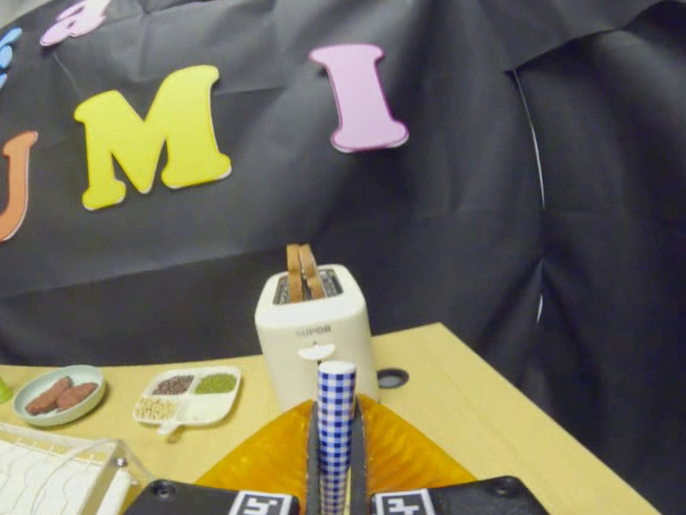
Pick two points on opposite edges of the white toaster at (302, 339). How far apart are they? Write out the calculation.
True size ≈ 12.1 cm
Endpoints: (261, 347), (370, 328)
Size in the image = √((370 - 261)² + (347 - 328)²) = 111 px
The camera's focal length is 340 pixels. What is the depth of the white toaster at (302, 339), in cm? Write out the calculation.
Depth = focal length · true size / size in the image = 340 · 12.1 / 111 = 37.1 cm
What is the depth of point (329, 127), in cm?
64.3
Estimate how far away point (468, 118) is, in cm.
66.8
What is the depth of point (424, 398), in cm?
44.9
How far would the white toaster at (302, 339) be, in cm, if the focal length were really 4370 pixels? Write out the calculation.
Depth = focal length · true size / size in the image = 4370 · 12.1 / 111 = 476.4 cm
